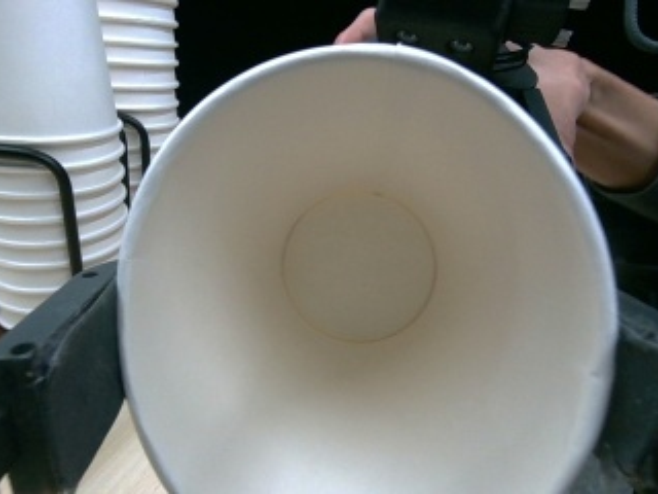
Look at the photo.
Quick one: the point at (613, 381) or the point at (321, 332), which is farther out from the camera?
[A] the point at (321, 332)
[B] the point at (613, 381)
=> A
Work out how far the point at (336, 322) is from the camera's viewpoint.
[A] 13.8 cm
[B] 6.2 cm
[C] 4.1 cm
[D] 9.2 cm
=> A
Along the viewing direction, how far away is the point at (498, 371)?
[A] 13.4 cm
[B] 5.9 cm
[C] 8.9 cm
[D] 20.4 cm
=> C
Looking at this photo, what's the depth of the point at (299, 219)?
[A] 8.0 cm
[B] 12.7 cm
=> B
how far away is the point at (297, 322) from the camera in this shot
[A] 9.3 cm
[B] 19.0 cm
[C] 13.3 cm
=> C
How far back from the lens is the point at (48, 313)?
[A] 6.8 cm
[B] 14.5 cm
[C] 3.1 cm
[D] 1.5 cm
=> A
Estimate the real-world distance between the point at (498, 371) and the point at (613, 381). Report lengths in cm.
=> 2.1 cm
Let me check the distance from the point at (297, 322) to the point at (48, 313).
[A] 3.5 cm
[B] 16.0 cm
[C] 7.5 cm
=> C
